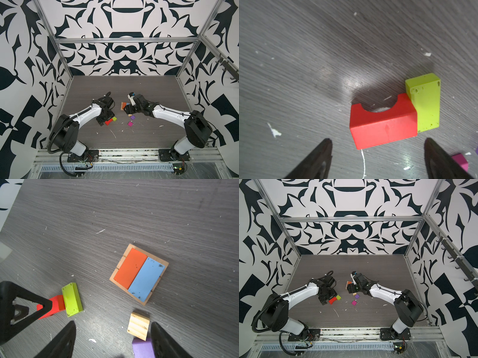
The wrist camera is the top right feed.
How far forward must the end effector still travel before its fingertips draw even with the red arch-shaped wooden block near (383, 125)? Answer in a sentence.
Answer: Counting only the direction the gripper points, the red arch-shaped wooden block near (383, 125) is ahead of the jaw tips by 1.2 centimeters.
